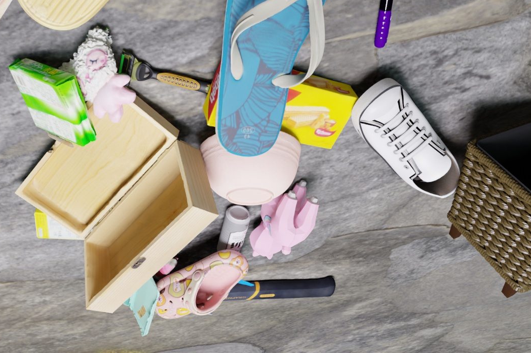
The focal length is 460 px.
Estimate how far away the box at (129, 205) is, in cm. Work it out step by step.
Edge pixels: (85, 301), (209, 186)
Actual size across the line of sight: about 24.1 cm
Size in pixels = sqrt((209 - 85)^2 + (301 - 186)^2) = 169 px
Depth = focal length * actual size / size in pixels = 460 * 24.1 / 169 = 65.6 cm
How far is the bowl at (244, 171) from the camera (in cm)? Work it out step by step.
Edge pixels: (200, 151), (300, 151)
Actual size across the line of sight: about 14.5 cm
Size in pixels = 300 - 200 = 100 px
Depth = focal length * actual size / size in pixels = 460 * 14.5 / 100 = 66.7 cm
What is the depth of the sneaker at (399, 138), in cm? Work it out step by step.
Edge pixels: (367, 89), (447, 196)
Actual size across the line of sight: about 19.5 cm
Size in pixels = sqrt((447 - 367)^2 + (196 - 89)^2) = 134 px
Depth = focal length * actual size / size in pixels = 460 * 19.5 / 134 = 66.9 cm
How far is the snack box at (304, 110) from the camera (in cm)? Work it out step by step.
Edge pixels: (207, 91), (348, 118)
Actual size across the line of sight: about 19.8 cm
Size in pixels = sqrt((348 - 207)^2 + (118 - 91)^2) = 144 px
Depth = focal length * actual size / size in pixels = 460 * 19.8 / 144 = 63.2 cm
